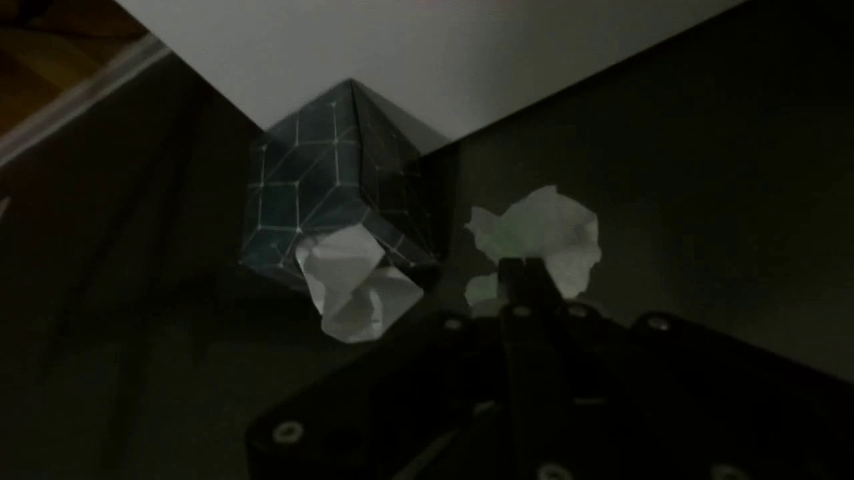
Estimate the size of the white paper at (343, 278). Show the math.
Actual span ≈ 8.8 cm
Endpoints: (307, 238), (388, 327)
Span in the image = sqrt((388 - 307)^2 + (327 - 238)^2) = 120 px
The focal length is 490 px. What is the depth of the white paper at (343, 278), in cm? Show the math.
Depth = focal length * actual span / span in the image = 490 * 8.8 / 120 = 35.9 cm
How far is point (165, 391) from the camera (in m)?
0.510
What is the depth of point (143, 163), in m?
0.795
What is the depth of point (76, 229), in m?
0.785
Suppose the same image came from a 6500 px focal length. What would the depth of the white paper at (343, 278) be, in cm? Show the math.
Depth = focal length * actual span / span in the image = 6500 * 8.8 / 120 = 476.7 cm
